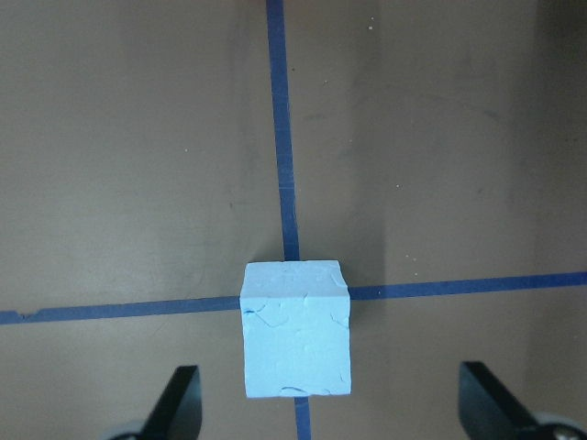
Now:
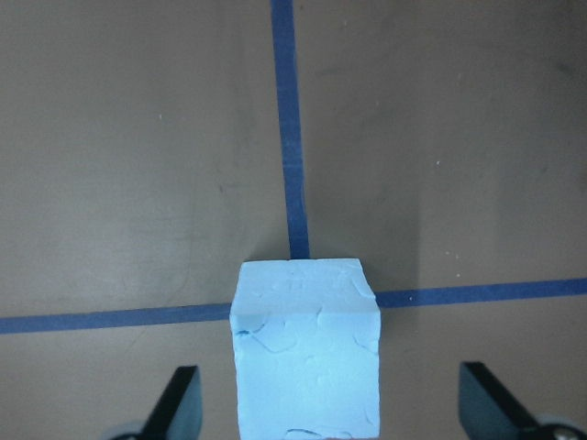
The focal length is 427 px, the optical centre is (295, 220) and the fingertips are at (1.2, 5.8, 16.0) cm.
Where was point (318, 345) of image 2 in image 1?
[304, 321]
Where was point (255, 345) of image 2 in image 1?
[258, 321]
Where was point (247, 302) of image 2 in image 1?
[251, 290]
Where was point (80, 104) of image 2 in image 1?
[124, 140]
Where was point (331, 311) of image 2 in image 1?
[314, 295]
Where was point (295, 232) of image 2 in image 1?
[288, 239]
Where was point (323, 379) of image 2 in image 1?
[308, 347]
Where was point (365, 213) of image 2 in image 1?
[342, 224]
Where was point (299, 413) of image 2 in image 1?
[290, 374]
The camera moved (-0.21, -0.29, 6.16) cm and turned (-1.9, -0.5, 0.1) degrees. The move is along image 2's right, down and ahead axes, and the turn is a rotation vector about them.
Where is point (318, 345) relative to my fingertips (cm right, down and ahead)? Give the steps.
Match in image 1: (304, 321)
Lens distortion: small
With the camera's turn undone = (304, 321) rotated by (1.9, 0.5, -0.1) degrees = (308, 306)
Parallax in y = 306 - 345 = -39 px
Pixels from centre = 306 - 220 = 86 px
Depth = (focal length · move down - pixels from centre · move ahead) / parallax = (427 · (-0.29) - 86 · 6.16) / (-39) = (-123.83 - 529.76) / (-39) = -653.59 / (-39) = 16.8 cm
Right of the camera = (x - centre x) · depth / focal length = (318 - 295) · 16.8 / 427 = 0.9 cm
Down from the camera = (y - centre y) · depth / focal length = (345 - 220) · 16.8 / 427 = 4.9 cm
From the fingertips = (right, down, depth) - fingertips = (0.9, 4.9, 16.8) - (1.2, 5.8, 16.0) = (-0.3, -0.9, 0.8) cm
Between the fingers? maybe
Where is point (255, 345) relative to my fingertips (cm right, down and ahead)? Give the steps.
Match in image 1: (258, 321)
Lens distortion: small
With the camera's turn undone = (258, 321) rotated by (1.9, 0.5, -0.1) degrees = (262, 306)
Parallax in y = 306 - 345 = -39 px
Pixels from centre = 306 - 220 = 86 px
Depth = (focal length · move down - pixels from centre · move ahead) / parallax = (427 · (-0.29) - 86 · 6.16) / (-39) = (-123.83 - 529.76) / (-39) = -653.59 / (-39) = 16.8 cm
Right of the camera = (x - centre x) · depth / focal length = (255 - 295) · 16.8 / 427 = -1.6 cm
Down from the camera = (y - centre y) · depth / focal length = (345 - 220) · 16.8 / 427 = 4.9 cm
From the fingertips = (right, down, depth) - fingertips = (-1.6, 4.9, 16.8) - (1.2, 5.8, 16.0) = (-2.8, -0.9, 0.8) cm
Between the fingers? maybe
